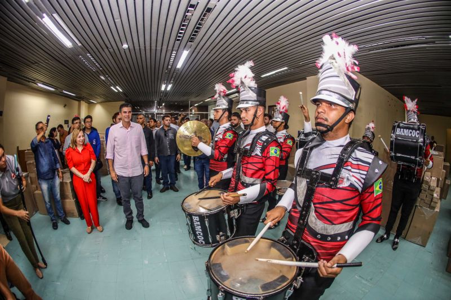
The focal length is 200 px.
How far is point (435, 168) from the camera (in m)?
3.510
